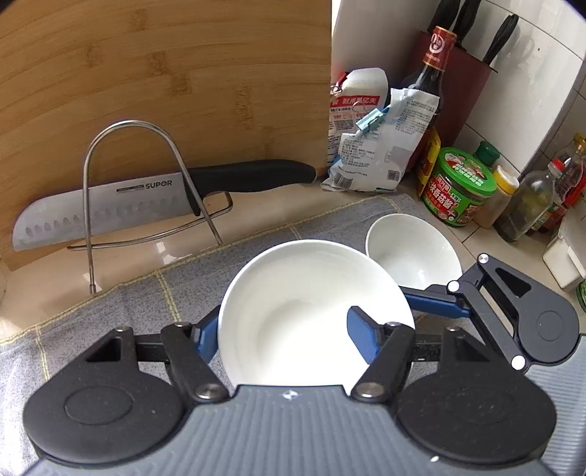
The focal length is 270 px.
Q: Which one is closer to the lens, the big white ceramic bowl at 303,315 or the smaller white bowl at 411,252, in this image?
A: the big white ceramic bowl
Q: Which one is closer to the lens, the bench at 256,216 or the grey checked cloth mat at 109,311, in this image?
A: the grey checked cloth mat
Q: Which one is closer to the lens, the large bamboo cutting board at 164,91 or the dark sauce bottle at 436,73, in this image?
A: the large bamboo cutting board
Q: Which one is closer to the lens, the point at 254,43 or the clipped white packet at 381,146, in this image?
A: the point at 254,43
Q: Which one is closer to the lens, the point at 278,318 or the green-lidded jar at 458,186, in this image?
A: the point at 278,318
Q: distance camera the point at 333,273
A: 6.7 in
